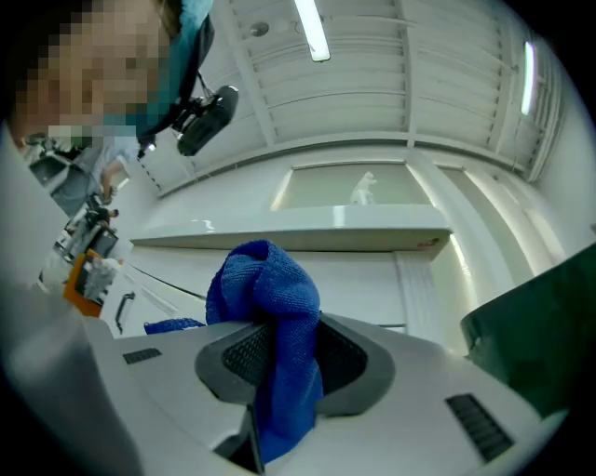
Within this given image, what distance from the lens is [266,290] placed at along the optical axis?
79 millimetres

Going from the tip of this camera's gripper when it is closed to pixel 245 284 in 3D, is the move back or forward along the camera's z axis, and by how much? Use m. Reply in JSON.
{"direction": "back", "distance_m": 0.025}

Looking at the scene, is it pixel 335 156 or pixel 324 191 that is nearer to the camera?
pixel 324 191

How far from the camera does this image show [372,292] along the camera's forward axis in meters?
0.15

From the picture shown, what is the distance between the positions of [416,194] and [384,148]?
3.064ft

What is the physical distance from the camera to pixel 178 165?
231.1 cm

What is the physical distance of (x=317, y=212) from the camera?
0.19 meters

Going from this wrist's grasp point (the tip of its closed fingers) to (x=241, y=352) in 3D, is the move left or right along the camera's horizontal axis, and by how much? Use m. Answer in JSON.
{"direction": "left", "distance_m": 0.021}

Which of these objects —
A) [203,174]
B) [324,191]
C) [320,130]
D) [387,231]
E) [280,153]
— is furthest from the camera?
[203,174]

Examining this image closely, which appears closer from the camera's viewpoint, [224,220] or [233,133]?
[224,220]

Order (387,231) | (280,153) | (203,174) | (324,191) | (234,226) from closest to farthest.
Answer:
(387,231) < (234,226) < (324,191) < (280,153) < (203,174)

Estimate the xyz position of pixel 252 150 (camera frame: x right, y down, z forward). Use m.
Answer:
(-0.782, -1.566, 2.079)

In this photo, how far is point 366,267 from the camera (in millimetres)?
170

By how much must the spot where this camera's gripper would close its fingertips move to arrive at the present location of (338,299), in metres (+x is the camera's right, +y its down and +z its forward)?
(0.054, 0.015, 0.048)

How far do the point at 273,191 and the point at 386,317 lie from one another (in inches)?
57.99

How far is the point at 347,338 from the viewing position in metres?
0.06

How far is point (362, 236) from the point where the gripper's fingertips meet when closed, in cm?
12.0

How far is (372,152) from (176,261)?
2.30 m

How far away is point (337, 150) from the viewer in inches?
70.35

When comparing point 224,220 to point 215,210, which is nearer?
point 224,220

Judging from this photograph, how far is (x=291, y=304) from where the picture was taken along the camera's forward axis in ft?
0.26

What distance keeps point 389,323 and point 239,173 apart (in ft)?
8.17

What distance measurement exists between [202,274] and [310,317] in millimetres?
232

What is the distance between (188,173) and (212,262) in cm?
343.6

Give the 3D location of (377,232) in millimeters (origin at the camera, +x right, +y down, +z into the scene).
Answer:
(95, -11, 156)

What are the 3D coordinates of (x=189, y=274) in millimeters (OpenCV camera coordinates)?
(-215, 65, 232)

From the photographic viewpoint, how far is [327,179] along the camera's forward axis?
5.271 feet
